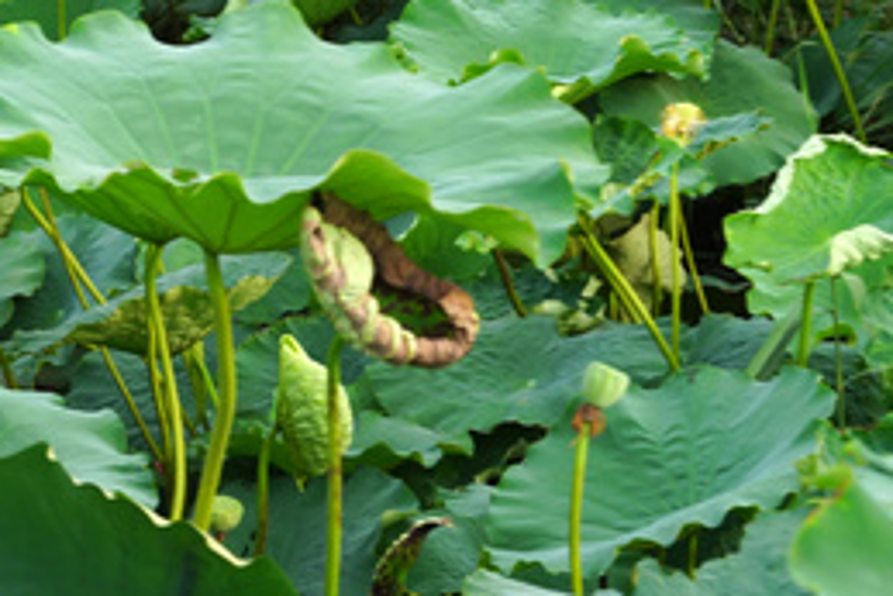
Input: Give me the range from the camera to the drooping leaf at x=260, y=136. (Unit: metres) Tell me briefly.
Output: Roughly 2.26 m from the viewpoint.
Input: What is the true 3D distance from the curled lotus leaf at x=384, y=291 to the spot at x=287, y=139 (metres)? Tell me briefly.
Output: Best guess: 0.26 m.
Input: Is distance camera to the curled lotus leaf at x=384, y=291 smaller than 4.1 m? Write 1 for yes and 0 for no.
Output: 1
Input: how far behind the spot at x=287, y=139, depth-wise, is the spot at x=787, y=218 (metres)? Tell me briefly.
Output: Close to 0.45 m.
